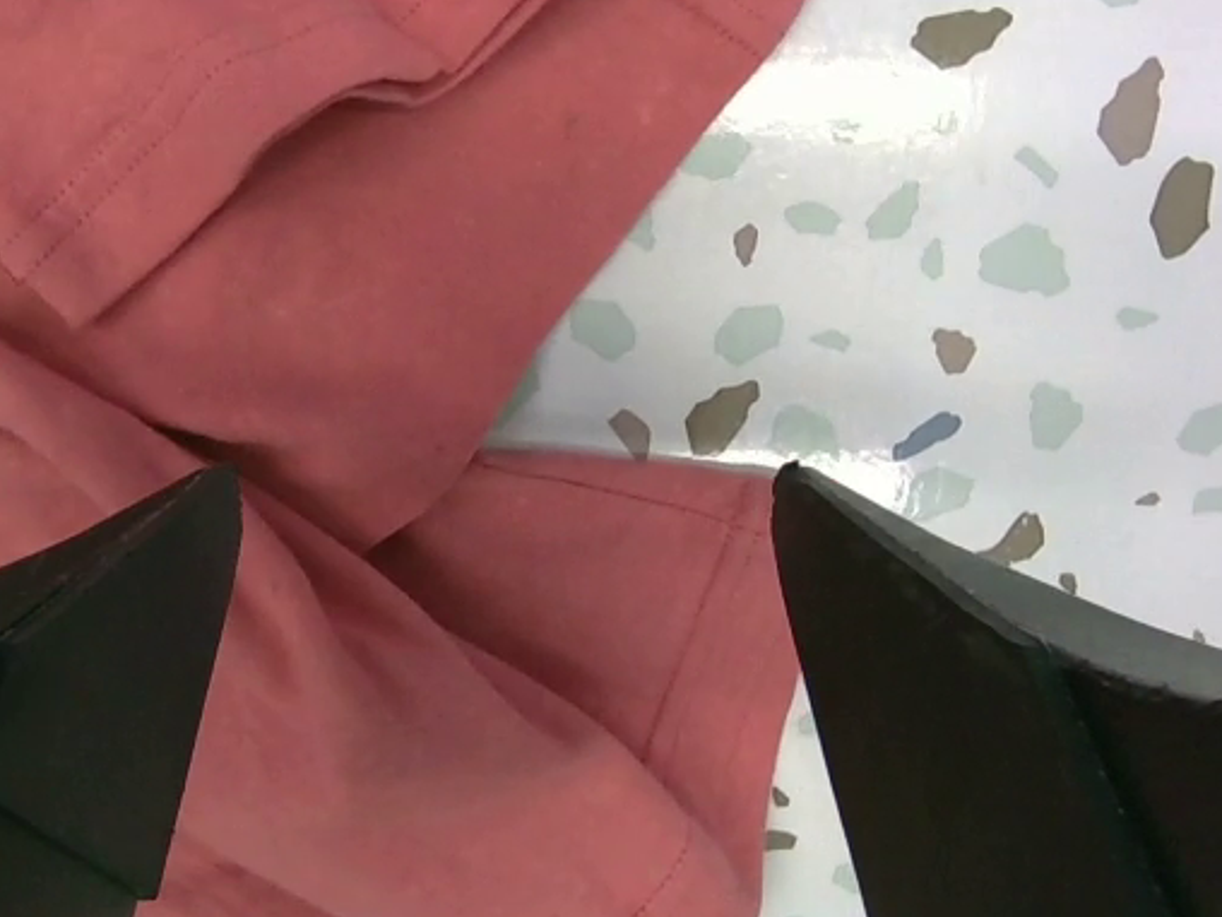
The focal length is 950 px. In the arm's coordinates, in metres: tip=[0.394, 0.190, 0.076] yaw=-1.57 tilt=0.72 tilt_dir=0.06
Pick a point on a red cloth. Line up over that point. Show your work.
Red cloth: pixel (121, 193)
Where the gripper would land: (522, 414)
Gap right in the image ~ -0.075 m
Gap up in the image ~ 0.048 m
Image right, in the arm's axes = (cos(yaw), sin(yaw)) = (cos(-1.57), sin(-1.57)) = (0.001, -1.000)
Image up, in the arm's axes = (-sin(yaw), cos(yaw)) = (1.000, 0.001)
Move = gap right * image right + gap up * image up = -0.075 * (0.001, -1.000) + 0.048 * (1.000, 0.001) = (0.048, 0.075) m
Target = tip + move = (0.394, 0.190) + (0.048, 0.075) = (0.442, 0.265) m
Distance to move = sqrt(0.048**2 + 0.075**2) = 0.089 m
Lined up to begin with (within 0.02 m)? 0.089 >= 0.02, so no
